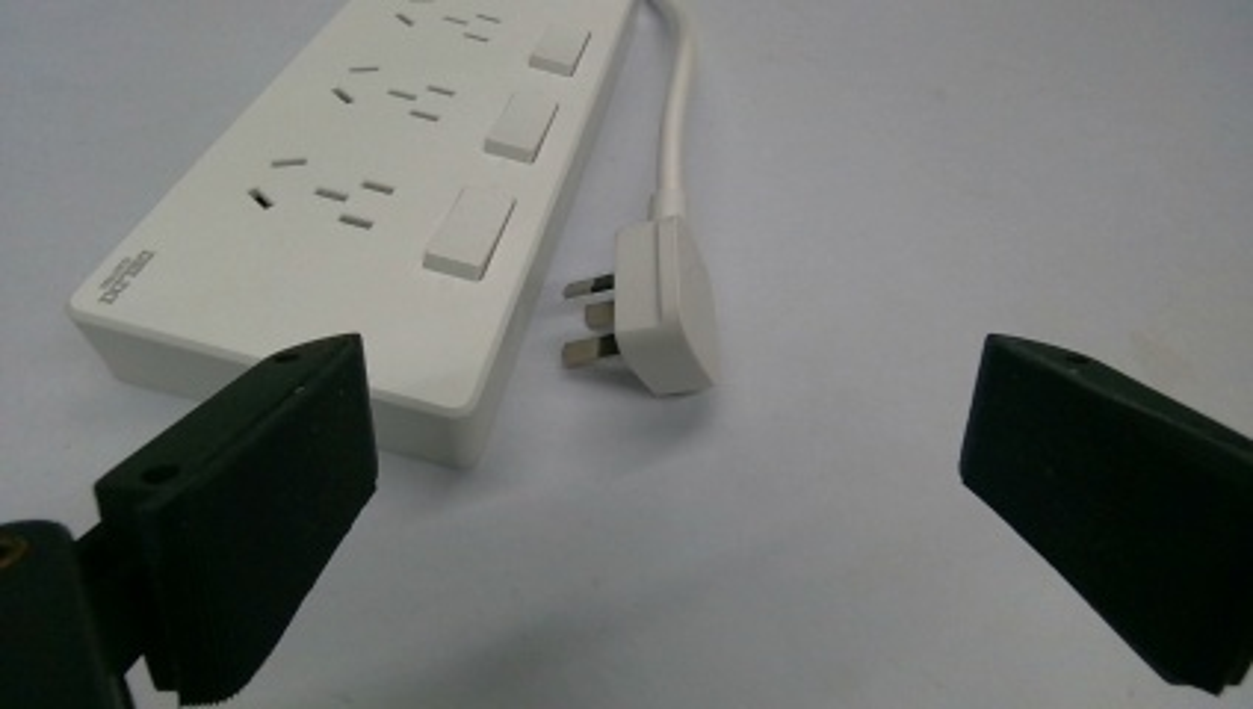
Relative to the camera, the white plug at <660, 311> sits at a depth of 6 in.
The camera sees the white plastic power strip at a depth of 6 in.
